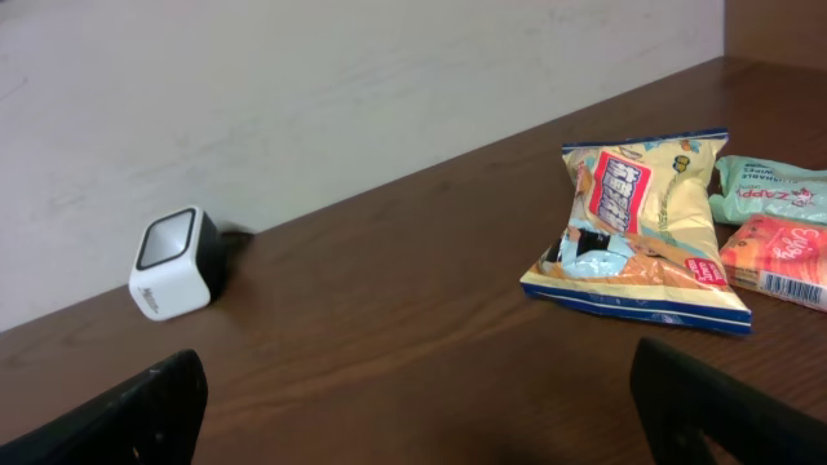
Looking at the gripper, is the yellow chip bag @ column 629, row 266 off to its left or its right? right
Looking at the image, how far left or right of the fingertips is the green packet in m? right: 0.260
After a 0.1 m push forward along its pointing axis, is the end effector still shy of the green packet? Yes.
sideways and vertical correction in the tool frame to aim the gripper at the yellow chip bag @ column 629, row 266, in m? right: 0.136, then down: 0.057
